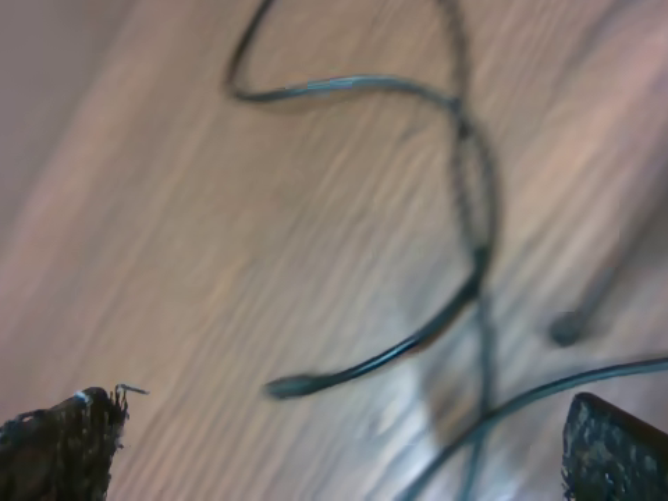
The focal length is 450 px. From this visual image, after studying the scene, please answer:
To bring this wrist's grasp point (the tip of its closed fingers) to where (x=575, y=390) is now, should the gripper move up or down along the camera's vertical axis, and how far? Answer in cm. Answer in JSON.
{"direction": "down", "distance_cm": 2.1}

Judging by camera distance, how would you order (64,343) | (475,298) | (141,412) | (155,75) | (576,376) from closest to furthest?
(576,376) < (475,298) < (141,412) < (64,343) < (155,75)

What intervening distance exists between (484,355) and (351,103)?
0.15 meters

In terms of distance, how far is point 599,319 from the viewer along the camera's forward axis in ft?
0.58

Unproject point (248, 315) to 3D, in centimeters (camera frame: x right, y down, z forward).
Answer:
(-4.8, 3.6, 25.7)

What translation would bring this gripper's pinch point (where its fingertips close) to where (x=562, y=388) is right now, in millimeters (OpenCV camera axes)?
(89, 21, 81)

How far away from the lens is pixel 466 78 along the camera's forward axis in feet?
0.75

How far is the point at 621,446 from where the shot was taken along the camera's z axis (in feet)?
0.24

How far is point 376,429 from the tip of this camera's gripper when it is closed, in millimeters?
124

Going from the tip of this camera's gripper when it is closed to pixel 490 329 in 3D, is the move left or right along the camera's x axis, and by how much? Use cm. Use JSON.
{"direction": "right", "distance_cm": 6.6}

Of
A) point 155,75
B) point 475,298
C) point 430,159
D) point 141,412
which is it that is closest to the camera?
point 475,298

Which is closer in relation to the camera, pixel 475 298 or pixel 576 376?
pixel 576 376

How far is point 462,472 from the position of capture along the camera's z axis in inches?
7.35

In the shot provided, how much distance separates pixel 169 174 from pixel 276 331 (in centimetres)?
14.6

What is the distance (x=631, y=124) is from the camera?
0.613ft

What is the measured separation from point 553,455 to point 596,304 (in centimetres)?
6.2

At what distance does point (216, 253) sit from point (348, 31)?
0.16 m

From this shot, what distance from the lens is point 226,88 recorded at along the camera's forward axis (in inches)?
12.22

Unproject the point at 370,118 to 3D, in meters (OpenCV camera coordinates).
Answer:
(0.021, -0.073, 0.249)

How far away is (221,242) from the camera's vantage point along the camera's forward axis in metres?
0.28

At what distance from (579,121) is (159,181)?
0.26 metres

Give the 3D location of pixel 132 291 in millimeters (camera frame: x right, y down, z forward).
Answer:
(-134, 27, 305)

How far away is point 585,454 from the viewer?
8.5 cm

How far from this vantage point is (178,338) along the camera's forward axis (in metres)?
0.28

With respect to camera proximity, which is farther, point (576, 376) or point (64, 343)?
point (64, 343)

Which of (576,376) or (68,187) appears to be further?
(68,187)

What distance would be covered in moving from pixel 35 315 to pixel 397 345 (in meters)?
0.29
